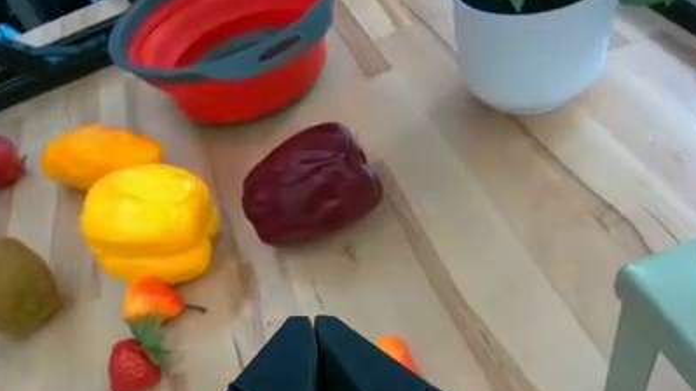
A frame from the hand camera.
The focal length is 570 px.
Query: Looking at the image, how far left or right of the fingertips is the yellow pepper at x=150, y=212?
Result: left by 8.3 cm
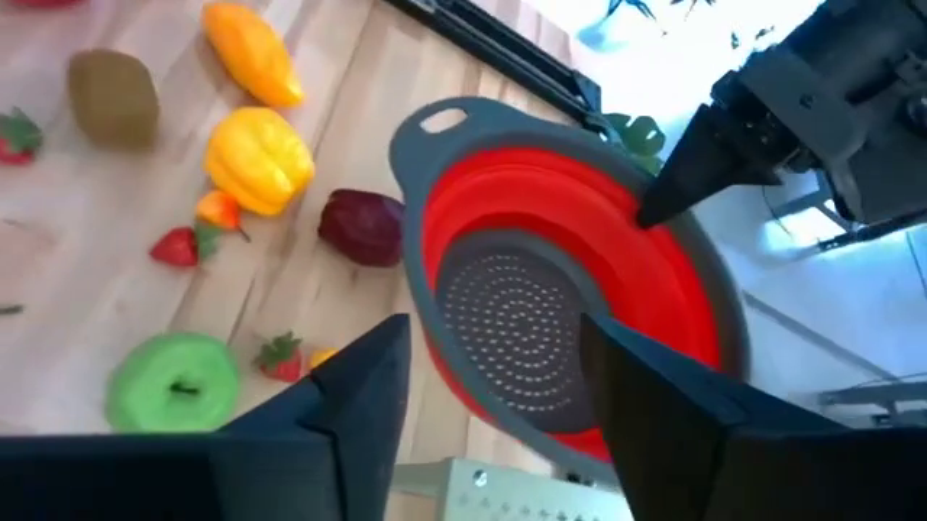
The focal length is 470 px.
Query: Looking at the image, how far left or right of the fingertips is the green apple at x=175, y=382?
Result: left by 18.9 cm
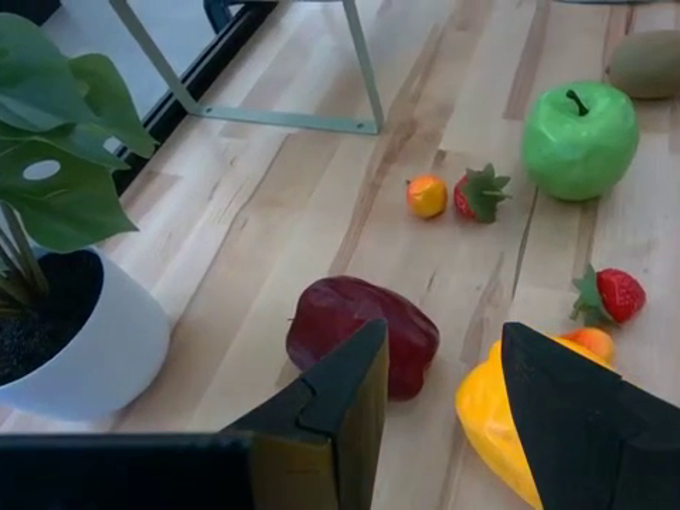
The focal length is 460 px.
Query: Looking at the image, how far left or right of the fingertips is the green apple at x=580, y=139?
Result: right by 9.8 cm
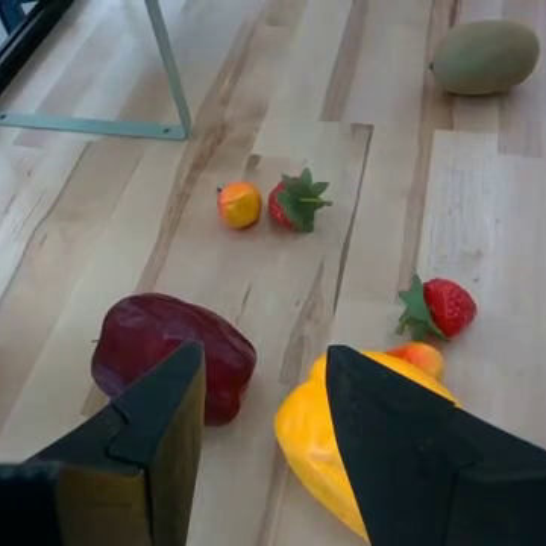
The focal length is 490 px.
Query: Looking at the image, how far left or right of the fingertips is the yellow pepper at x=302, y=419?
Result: right by 2.4 cm
